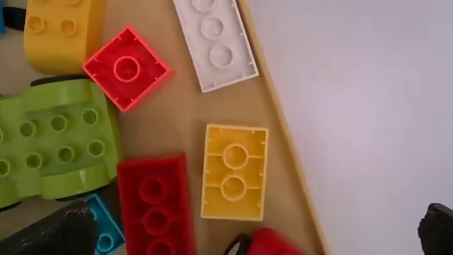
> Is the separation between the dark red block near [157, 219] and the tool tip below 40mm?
no
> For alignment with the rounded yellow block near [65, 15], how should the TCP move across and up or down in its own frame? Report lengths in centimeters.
Move 9.8cm left and 3.6cm up.
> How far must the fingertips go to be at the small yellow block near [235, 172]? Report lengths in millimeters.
approx 80mm
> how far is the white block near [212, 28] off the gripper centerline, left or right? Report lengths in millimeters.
24mm left.
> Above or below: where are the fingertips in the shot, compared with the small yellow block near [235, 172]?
In the shot, the fingertips are below the small yellow block near [235, 172].
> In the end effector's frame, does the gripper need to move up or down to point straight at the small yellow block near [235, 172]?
The gripper should go down.
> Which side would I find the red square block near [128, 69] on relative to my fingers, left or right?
left
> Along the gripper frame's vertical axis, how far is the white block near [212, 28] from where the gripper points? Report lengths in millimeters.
The gripper's vertical error to the white block near [212, 28], expressed in its own frame, is 26mm up.
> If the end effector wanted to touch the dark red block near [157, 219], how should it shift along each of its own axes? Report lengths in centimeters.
It's 5.1cm left, 5.9cm down and 5.8cm forward in the gripper's frame.
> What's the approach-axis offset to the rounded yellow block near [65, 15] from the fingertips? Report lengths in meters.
That'd be 0.102m.
